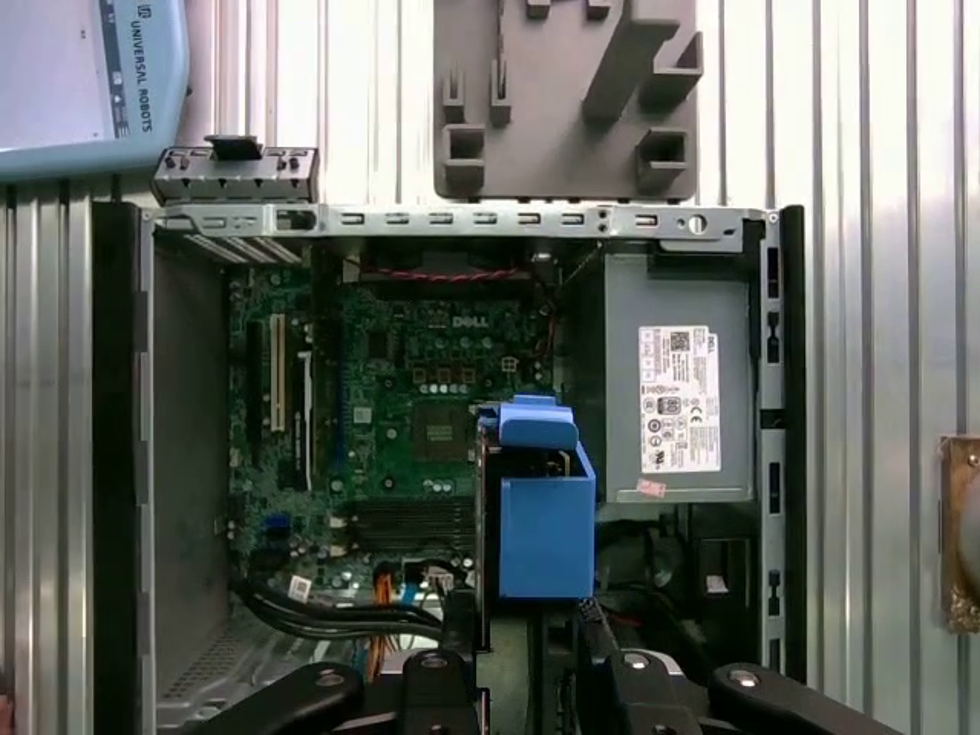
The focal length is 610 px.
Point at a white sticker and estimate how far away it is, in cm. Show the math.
Location: (679, 356)
Edges: (678, 326), (681, 473)
Span in pixels = √((681 - 678)² + (473 - 326)²) = 147 px
Real span ≈ 7.8 cm
Distance from the camera = focal length × real span / span in pixels = 610 × 7.8 / 147 = 32.4 cm
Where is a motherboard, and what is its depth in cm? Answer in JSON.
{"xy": [359, 378], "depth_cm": 45.5}
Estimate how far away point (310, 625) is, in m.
0.380
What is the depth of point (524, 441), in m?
0.131
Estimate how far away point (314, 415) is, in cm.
38.3
